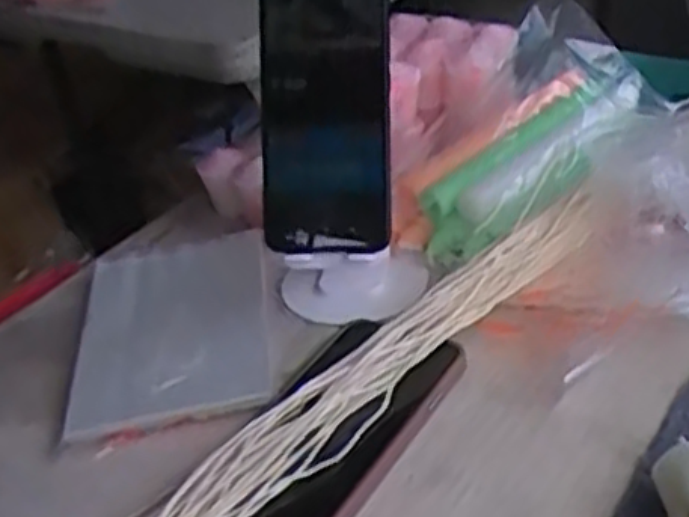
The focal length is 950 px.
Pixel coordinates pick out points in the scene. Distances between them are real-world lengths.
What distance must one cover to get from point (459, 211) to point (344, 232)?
0.345ft

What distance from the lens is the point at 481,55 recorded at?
2.326 ft

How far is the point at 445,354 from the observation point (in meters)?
0.53

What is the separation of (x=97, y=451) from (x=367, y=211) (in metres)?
0.20

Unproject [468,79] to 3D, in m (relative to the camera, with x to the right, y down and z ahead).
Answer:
(0.091, -0.132, 0.701)

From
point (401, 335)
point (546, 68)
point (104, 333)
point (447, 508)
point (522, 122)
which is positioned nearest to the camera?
point (447, 508)

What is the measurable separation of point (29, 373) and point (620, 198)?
0.38m

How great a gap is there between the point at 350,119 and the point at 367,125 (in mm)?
10

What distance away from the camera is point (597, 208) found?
0.59 metres

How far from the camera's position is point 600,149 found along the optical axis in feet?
1.89

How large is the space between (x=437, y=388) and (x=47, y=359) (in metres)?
0.25

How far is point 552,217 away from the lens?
0.58m

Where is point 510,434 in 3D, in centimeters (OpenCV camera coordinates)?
(8.6, 9.2, 49.0)

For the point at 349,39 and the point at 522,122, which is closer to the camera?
the point at 349,39

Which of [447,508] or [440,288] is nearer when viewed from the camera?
[447,508]

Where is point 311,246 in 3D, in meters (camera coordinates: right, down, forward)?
(-0.019, -0.007, 0.547)

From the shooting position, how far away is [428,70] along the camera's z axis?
70.0cm

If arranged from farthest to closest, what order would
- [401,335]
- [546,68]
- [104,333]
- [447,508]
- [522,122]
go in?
[546,68] > [522,122] > [104,333] > [401,335] > [447,508]

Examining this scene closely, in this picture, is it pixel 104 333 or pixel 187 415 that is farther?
pixel 104 333

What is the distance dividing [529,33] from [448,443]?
0.38 meters

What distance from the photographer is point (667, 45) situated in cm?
199.4

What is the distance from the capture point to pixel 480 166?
637 mm

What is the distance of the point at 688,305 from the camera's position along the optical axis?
514 mm
